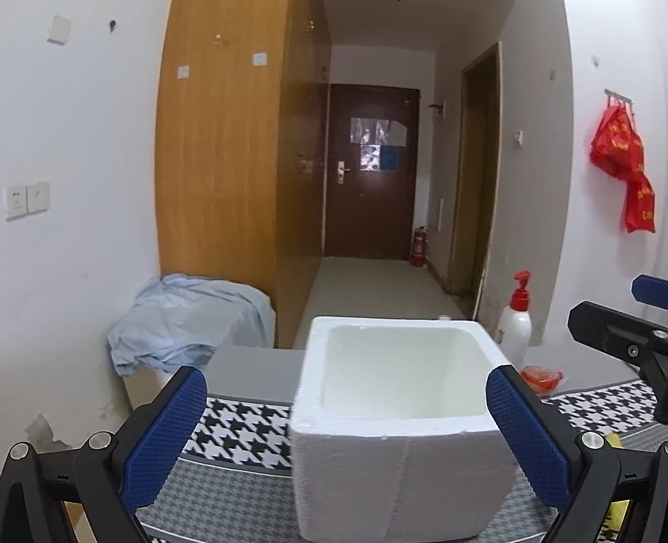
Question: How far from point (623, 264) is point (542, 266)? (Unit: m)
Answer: ~0.480 m

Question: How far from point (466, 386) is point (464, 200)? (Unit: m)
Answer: ~2.683 m

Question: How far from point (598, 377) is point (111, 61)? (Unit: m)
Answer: ~1.688 m

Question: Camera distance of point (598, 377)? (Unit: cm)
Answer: ~46.2 cm

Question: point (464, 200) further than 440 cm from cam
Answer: no

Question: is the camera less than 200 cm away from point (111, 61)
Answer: yes

